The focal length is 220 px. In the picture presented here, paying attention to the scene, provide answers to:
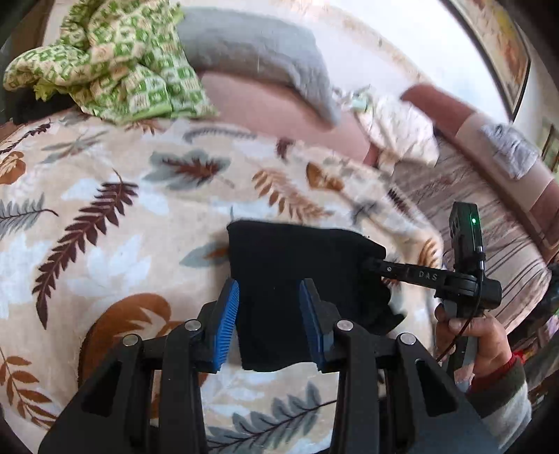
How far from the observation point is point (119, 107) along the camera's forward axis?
34.5 cm

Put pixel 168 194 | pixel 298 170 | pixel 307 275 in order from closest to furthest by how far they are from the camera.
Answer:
1. pixel 307 275
2. pixel 168 194
3. pixel 298 170

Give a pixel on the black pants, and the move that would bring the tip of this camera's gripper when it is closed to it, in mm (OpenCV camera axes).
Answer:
(297,272), offset (30, 12, 89)

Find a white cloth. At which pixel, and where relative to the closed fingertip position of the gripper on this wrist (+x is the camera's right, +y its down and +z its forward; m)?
(402, 136), offset (0.499, -0.375, 0.506)

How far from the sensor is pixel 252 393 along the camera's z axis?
15.1 centimetres

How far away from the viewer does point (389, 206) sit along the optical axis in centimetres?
54.5

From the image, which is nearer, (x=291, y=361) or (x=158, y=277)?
(x=291, y=361)

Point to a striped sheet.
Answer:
(489,227)

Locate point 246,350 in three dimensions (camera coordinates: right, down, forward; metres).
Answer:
(-0.018, 0.099, 0.154)

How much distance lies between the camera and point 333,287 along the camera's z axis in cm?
22.5

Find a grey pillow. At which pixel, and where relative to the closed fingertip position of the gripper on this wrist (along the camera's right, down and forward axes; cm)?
[259,52], offset (-2.5, -50.5, 30.6)

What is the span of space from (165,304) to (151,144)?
31.6 cm

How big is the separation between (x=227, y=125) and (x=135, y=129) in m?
0.264

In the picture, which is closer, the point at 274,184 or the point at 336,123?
the point at 274,184

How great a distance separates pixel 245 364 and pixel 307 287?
0.311ft

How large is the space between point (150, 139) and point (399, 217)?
1.893 ft

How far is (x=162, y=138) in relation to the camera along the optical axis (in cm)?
37.1

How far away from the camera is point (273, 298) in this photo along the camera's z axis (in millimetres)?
192

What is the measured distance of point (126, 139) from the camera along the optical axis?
0.323 metres

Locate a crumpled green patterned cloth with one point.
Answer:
(105, 59)

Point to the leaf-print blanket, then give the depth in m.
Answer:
(105, 217), 0.208 m

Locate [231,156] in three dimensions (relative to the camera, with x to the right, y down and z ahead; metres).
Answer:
(-0.076, -0.145, 0.418)

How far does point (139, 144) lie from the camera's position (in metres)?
0.332
